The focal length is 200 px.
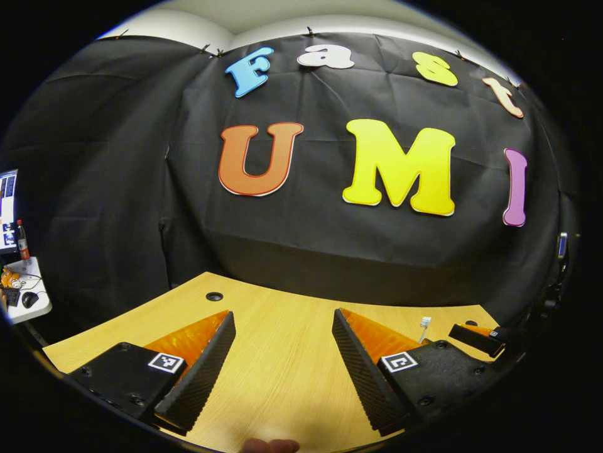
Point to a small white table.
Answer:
(29,296)

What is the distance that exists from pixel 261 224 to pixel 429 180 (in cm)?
59.3

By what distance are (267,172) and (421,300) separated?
2.489ft

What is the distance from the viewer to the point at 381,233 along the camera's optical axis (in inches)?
23.71

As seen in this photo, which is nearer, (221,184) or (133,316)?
(133,316)

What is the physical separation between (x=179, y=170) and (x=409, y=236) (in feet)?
2.91

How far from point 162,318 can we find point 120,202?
49.3 centimetres

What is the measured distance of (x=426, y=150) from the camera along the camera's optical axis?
1.763 feet

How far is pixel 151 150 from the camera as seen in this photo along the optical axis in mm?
592

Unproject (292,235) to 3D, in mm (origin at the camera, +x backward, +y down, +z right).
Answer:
(-653, 34, -29)

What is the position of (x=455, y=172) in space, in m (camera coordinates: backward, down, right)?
(-0.526, -0.215, 0.543)

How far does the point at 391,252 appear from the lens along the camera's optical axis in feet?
1.97

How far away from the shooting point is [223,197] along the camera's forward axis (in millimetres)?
686

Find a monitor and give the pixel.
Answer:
(0, 211)

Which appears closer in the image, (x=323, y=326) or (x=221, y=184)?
(x=323, y=326)

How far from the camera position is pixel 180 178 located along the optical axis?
671 millimetres

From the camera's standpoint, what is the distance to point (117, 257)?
19.44 inches

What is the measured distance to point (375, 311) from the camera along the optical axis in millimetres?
563

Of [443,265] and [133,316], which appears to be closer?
[133,316]
